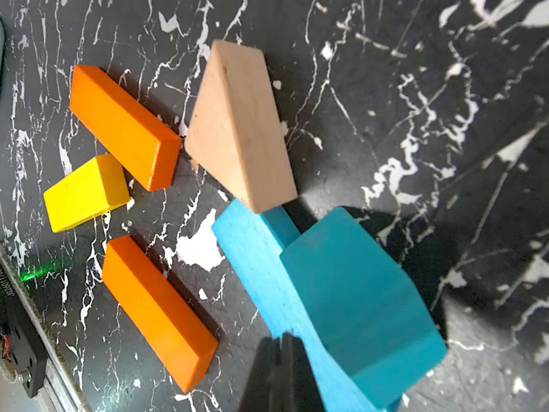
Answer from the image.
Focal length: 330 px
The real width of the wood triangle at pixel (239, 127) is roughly 37 mm.
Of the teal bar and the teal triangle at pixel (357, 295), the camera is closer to the teal triangle.
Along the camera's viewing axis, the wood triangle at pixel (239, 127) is 113 mm out.
